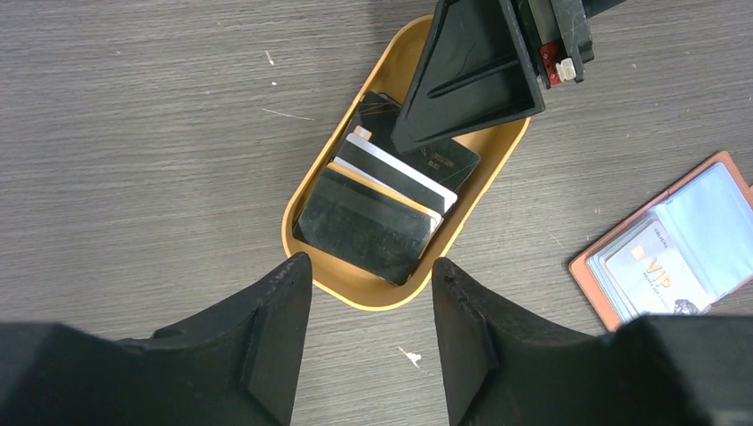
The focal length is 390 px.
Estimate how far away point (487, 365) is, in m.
0.07
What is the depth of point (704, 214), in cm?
30.0
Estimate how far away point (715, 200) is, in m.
0.30
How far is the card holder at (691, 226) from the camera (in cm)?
32.0
